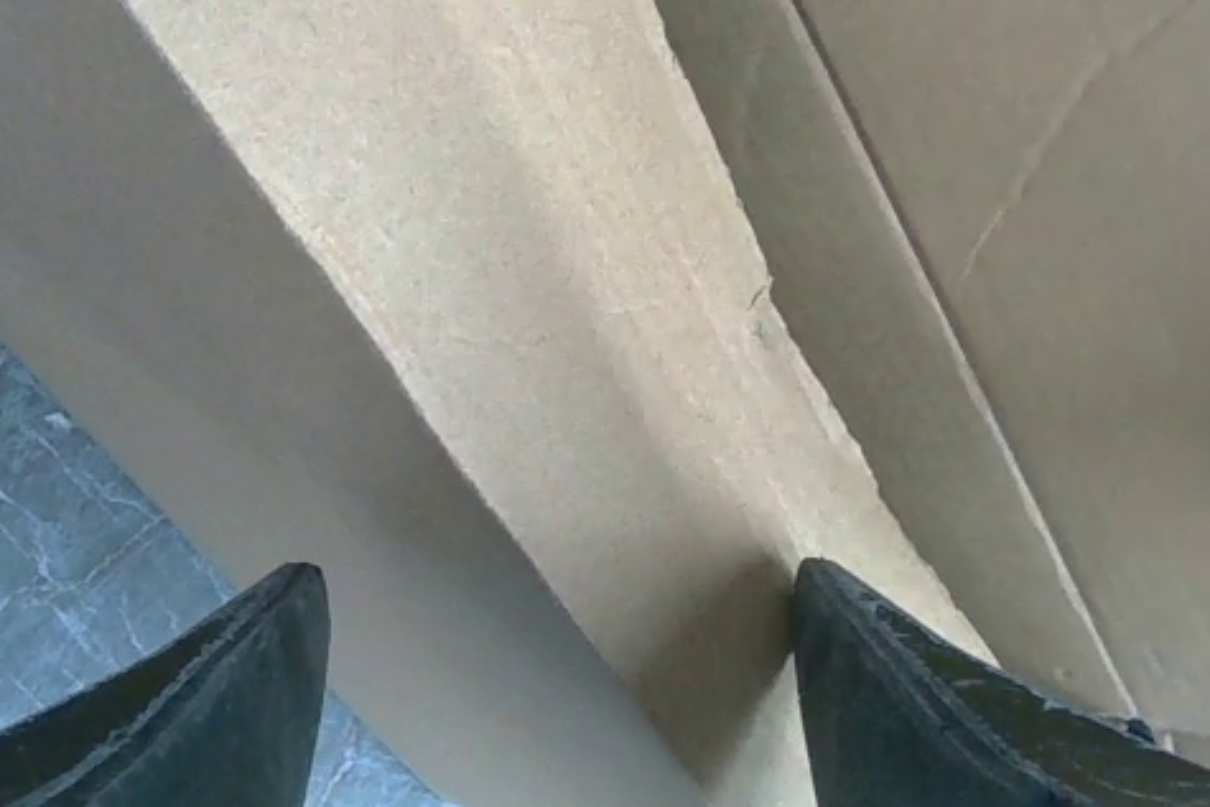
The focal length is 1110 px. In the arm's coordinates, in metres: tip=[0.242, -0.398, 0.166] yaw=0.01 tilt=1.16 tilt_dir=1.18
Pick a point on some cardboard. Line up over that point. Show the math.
Cardboard: pixel (1162, 520)
Where the gripper would land: (556, 586)
Offset right in the image ≈ 0.098 m
Offset up in the image ≈ 0.009 m
Image right, in the arm's axes = (cos(yaw), sin(yaw)) = (cos(0.01), sin(0.01)) = (1.000, 0.010)
Image up, in the arm's axes = (-sin(yaw), cos(yaw)) = (-0.010, 1.000)
Move = offset right · image right + offset up · image up = 0.098 · (1.000, 0.010) + 0.009 · (-0.010, 1.000) = (0.098, 0.010) m
Target = tip + move = (0.242, -0.398) + (0.098, 0.010) = (0.340, -0.388) m
Length of the move = √(0.098² + 0.010²) = 0.099 m
Already lined up (within 0.02 m)? 0.099 ≥ 0.02, so no
